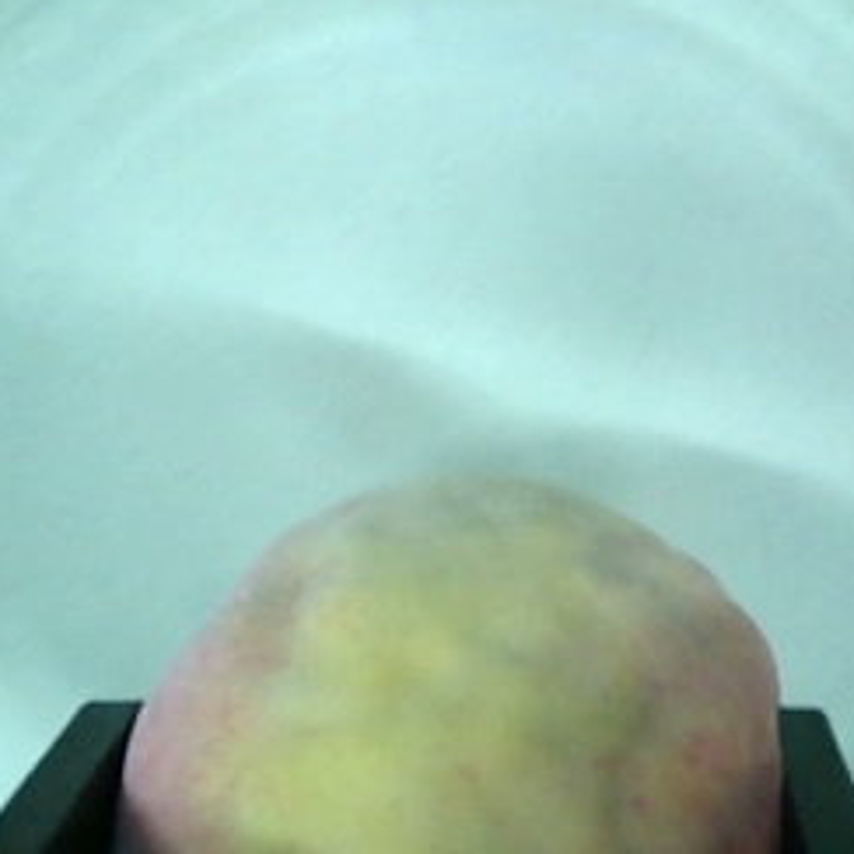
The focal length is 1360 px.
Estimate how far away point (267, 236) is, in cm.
19.6
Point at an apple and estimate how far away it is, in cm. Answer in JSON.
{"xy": [446, 852], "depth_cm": 11.1}
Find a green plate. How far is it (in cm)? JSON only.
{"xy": [337, 106], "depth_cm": 19.2}
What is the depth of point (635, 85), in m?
0.192
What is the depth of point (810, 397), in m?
0.203
